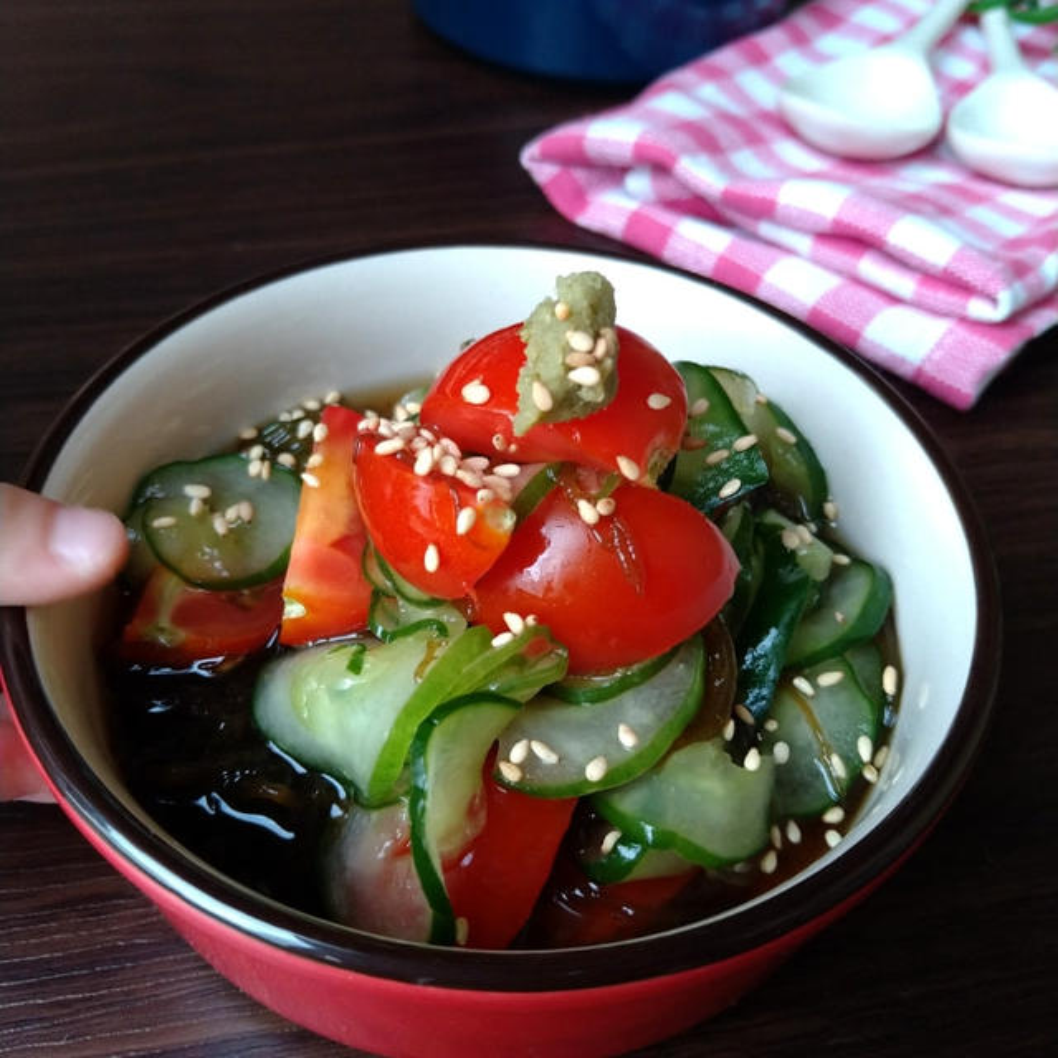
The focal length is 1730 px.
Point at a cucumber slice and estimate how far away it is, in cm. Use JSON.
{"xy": [448, 792], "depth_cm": 21.8}
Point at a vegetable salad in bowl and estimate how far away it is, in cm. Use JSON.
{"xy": [509, 643], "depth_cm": 21.9}
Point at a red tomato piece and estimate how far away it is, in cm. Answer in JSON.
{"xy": [574, 433], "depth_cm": 22.4}
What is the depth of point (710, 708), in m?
0.233
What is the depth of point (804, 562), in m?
0.251
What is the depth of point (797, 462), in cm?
27.1
